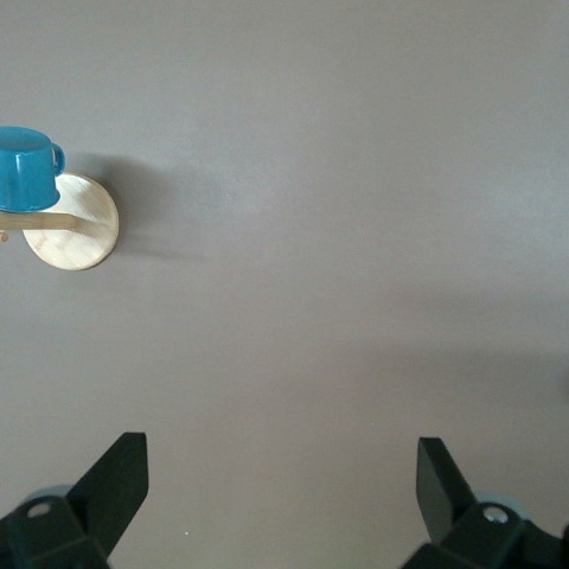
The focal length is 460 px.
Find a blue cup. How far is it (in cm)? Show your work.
Pixel: (21, 162)
Edge pixels: (23, 127), (23, 211)
Apparent size = 211 - 127 = 84 px
Actual size ≈ 8.9 cm
Distance = focal length × actual size / apparent size = 460 × 8.9 / 84 = 48.7 cm
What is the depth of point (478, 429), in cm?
65.5
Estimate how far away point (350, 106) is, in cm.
60.1
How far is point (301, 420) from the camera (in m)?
0.658
